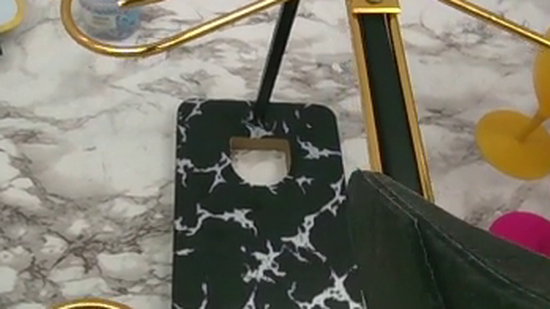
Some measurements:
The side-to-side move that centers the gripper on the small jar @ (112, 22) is 6.8 centimeters left.
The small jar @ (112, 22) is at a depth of 58.1 centimeters.
